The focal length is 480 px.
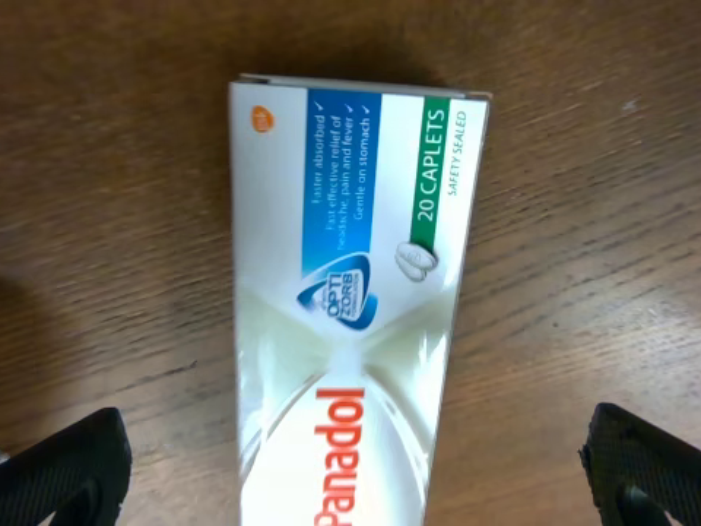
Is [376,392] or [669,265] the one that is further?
[669,265]

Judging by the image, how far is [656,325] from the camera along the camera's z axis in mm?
144

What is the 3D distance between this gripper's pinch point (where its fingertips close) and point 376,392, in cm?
2.0

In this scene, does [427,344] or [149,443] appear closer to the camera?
[427,344]

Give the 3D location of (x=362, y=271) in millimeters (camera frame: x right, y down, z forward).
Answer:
(3, 2, 104)

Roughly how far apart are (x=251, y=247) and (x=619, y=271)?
106 millimetres

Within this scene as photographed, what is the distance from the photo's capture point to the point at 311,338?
0.108 meters

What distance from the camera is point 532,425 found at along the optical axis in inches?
6.11

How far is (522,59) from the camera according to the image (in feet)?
0.377

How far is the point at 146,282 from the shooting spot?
0.130 m

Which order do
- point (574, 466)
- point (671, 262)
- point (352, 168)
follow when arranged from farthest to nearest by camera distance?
1. point (574, 466)
2. point (671, 262)
3. point (352, 168)

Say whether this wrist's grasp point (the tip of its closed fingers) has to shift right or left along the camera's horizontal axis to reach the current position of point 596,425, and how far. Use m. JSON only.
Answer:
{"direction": "right", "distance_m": 0.047}

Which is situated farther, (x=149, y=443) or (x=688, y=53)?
(x=149, y=443)

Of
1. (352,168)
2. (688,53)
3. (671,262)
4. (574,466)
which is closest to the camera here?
(352,168)

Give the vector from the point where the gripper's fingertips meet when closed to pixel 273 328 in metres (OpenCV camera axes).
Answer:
(-0.018, -0.019, 0.012)

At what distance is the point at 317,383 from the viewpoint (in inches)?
4.41

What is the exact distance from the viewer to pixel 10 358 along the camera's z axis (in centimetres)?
13.5

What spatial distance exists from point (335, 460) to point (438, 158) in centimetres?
7.9

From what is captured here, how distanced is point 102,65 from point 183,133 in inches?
0.89

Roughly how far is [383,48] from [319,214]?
45mm

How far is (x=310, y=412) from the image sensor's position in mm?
115

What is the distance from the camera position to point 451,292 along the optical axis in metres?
0.109

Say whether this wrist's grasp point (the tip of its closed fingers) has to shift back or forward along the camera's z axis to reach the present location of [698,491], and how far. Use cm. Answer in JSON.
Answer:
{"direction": "back", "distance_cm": 3.1}

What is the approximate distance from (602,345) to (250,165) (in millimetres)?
120

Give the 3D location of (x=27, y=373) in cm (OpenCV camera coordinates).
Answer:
(-9.3, 3.2, 13.7)

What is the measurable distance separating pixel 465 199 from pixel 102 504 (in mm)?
92

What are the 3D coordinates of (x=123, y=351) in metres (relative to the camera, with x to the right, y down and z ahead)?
(-0.065, 0.025, 0.137)
